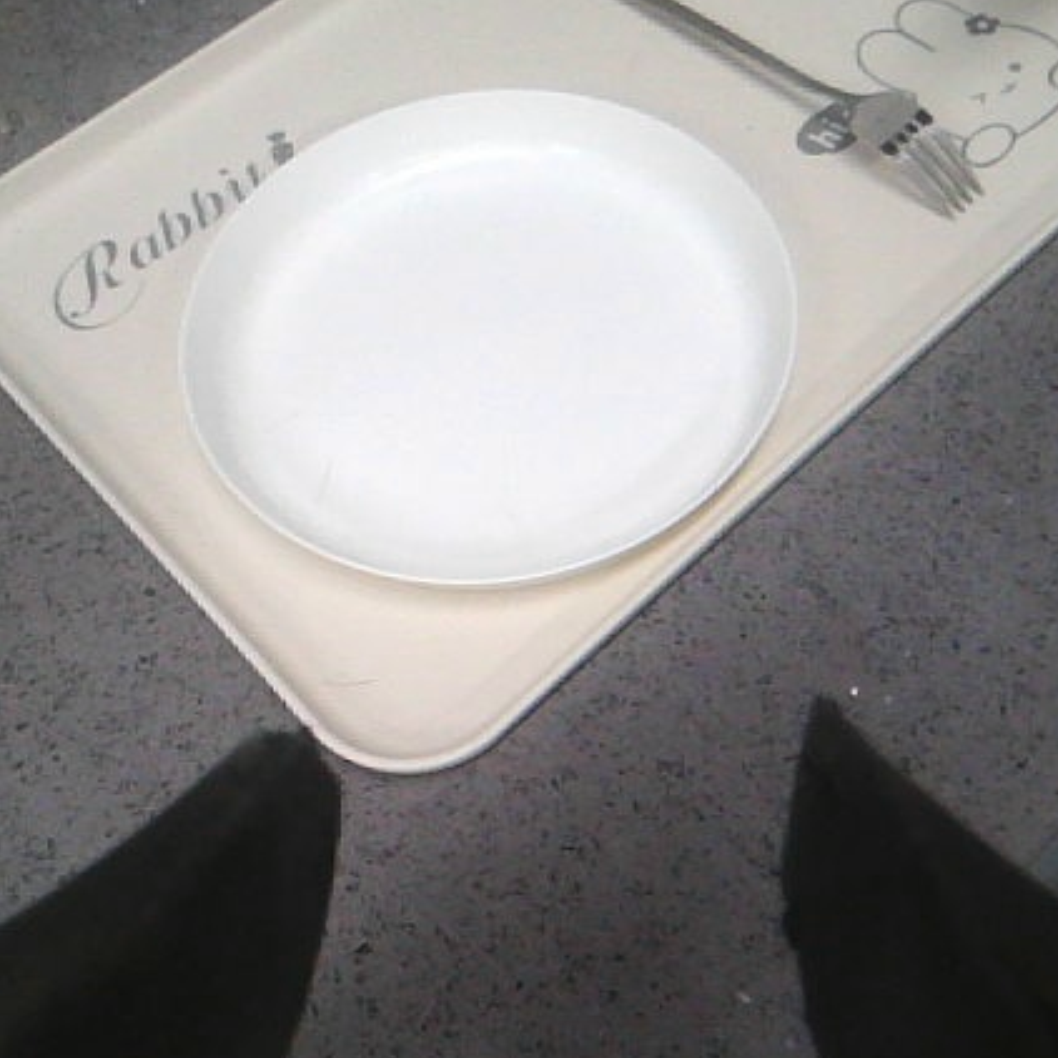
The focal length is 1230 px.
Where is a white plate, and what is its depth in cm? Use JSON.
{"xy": [490, 332], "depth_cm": 38.5}
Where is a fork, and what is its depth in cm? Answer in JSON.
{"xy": [891, 119], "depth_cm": 41.3}
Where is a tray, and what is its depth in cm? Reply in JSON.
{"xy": [61, 269], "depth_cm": 41.2}
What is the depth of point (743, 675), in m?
0.329
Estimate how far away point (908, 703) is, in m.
0.323
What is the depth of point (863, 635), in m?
0.332
